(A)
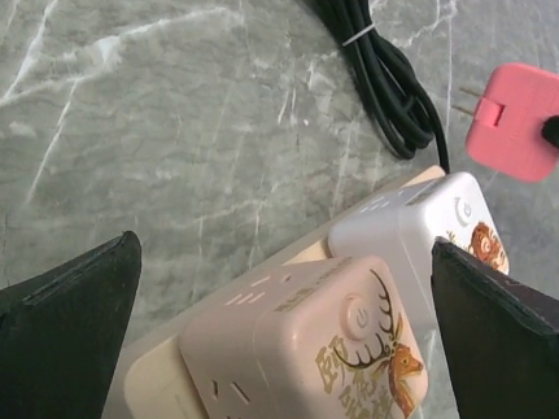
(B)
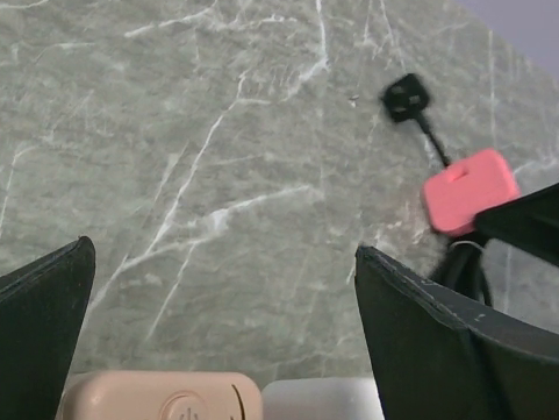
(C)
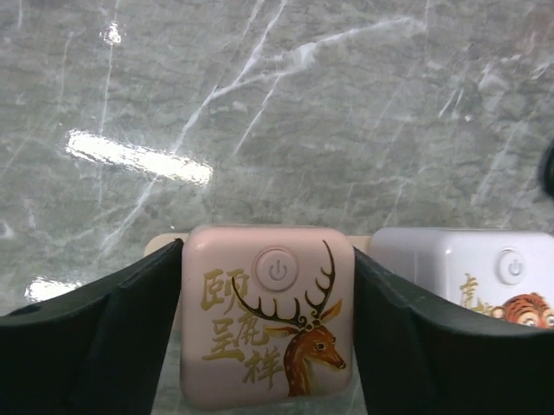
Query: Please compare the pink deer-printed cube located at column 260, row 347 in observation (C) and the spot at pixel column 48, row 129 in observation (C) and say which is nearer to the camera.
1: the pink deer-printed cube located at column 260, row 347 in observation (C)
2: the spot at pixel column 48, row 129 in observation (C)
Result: 1
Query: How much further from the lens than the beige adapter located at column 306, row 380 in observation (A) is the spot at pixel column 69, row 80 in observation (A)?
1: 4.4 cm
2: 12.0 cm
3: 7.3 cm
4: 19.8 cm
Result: 3
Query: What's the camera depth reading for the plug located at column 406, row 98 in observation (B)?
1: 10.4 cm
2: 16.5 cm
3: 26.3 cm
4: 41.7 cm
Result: 4
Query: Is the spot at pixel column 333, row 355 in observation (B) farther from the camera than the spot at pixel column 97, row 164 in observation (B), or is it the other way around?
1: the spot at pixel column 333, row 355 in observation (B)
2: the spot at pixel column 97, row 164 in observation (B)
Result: 1
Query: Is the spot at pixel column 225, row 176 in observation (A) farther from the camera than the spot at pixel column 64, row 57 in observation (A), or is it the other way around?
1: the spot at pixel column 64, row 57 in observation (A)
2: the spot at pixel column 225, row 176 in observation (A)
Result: 2
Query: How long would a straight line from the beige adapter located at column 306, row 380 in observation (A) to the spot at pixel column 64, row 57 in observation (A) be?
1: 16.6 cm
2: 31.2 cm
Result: 1
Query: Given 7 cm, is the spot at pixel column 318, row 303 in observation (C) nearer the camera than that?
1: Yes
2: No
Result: 2
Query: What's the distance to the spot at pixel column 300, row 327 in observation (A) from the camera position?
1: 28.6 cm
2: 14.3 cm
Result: 2
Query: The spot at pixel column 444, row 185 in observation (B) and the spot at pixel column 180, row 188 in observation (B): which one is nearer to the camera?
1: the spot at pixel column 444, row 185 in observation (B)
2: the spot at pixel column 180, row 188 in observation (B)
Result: 2
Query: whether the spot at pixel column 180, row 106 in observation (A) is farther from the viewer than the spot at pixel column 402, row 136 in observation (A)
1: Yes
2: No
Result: 2
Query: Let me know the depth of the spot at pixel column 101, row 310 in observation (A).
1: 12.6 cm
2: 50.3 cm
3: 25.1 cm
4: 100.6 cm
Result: 1
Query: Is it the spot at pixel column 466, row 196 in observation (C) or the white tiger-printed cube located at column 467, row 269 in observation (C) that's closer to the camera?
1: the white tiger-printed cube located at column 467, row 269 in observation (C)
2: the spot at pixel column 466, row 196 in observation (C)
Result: 1
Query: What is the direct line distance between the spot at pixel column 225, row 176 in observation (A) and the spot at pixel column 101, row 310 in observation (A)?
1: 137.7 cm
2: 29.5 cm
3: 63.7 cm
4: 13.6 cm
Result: 4
